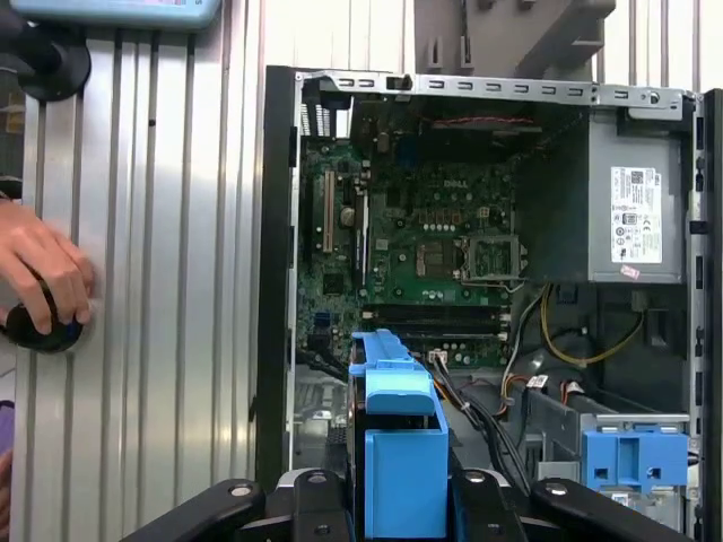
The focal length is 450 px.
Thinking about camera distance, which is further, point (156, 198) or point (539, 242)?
point (156, 198)

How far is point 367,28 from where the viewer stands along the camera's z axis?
1.694 ft

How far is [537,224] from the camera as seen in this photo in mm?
450

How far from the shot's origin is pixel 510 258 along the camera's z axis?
0.48 m

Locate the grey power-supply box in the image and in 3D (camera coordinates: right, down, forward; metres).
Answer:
(632, 215), at (0.221, -0.050, 0.360)

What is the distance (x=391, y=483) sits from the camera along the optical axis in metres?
0.11

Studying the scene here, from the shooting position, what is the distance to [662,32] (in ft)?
1.76

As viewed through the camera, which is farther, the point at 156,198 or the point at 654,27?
the point at 654,27

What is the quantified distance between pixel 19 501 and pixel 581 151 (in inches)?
26.00

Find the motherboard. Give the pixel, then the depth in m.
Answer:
(441, 243), 0.492 m

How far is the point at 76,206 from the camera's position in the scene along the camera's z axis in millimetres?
494

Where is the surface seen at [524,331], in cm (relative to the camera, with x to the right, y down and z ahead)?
(18.7, 6.2, 50.4)

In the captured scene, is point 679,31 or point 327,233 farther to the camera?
point 679,31

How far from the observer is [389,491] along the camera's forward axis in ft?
0.36

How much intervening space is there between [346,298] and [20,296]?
0.31 m

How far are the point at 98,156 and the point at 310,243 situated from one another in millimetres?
258

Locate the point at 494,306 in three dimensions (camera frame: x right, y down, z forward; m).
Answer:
(0.148, 0.033, 0.489)

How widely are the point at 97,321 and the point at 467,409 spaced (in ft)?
1.33

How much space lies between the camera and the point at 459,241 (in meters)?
0.49

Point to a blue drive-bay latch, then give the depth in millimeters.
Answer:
(632,457), 347 millimeters
